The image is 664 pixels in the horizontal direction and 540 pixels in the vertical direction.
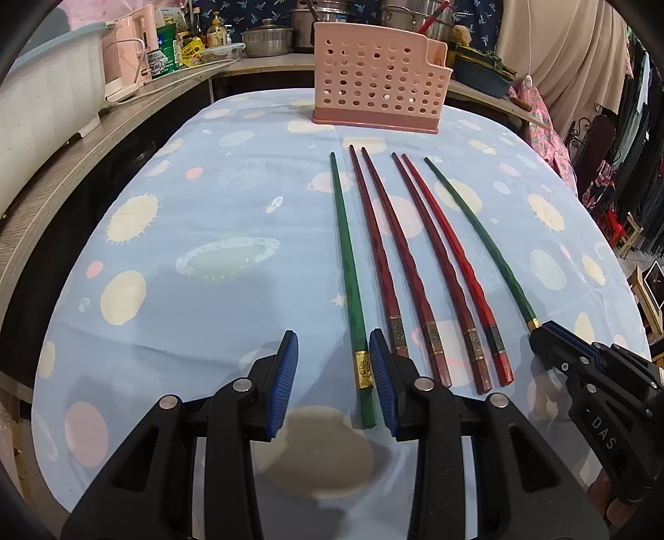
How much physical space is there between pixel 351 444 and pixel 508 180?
1.080 feet

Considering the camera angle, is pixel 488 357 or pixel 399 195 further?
pixel 399 195

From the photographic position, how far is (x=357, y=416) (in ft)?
0.358

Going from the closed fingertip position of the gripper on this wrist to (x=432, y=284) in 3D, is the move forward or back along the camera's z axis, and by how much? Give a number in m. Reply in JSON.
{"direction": "forward", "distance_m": 0.026}

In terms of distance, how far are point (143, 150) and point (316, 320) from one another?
1.761ft

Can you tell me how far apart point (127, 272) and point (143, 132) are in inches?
16.99

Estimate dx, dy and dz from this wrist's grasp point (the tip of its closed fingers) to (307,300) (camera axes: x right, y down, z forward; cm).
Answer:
(-1.5, -1.6, 1.5)

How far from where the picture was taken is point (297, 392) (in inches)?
4.52

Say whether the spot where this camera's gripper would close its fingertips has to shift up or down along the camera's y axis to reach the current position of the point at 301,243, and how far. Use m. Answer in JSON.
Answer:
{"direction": "up", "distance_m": 0.052}

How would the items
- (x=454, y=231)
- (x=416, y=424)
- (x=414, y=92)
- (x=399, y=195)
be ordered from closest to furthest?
(x=416, y=424), (x=454, y=231), (x=399, y=195), (x=414, y=92)

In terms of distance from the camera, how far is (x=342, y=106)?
0.930 ft

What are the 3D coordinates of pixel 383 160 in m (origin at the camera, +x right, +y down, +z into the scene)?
(0.052, -0.112, 0.244)

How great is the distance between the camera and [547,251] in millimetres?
185

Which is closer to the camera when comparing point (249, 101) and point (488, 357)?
point (488, 357)

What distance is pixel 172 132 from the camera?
45.3 centimetres

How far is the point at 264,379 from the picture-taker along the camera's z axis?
0.268 ft

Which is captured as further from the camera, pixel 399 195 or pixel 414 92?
pixel 414 92

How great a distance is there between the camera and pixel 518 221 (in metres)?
0.206

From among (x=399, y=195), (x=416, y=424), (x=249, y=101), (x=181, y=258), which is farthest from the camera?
(x=249, y=101)

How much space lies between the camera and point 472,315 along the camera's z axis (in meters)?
0.145

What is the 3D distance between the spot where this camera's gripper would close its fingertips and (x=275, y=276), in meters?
0.052

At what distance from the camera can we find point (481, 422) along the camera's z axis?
2.41 inches

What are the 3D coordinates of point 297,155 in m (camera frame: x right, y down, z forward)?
(-0.036, -0.117, 0.242)

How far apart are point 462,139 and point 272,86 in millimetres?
559

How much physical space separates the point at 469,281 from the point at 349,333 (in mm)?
92

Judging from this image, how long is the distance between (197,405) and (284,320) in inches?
2.89

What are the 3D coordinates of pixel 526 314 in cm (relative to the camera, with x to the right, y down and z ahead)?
(14.0, 3.3, 14.4)
